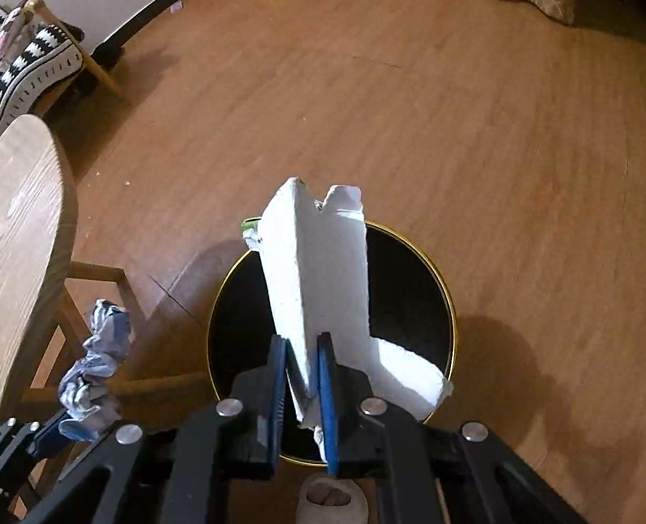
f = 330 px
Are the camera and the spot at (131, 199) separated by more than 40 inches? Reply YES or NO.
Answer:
NO
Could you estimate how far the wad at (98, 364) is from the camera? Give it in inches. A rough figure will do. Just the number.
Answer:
6
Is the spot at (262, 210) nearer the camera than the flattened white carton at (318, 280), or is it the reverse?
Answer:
flattened white carton at (318, 280)
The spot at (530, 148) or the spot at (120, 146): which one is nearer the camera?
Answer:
spot at (530, 148)
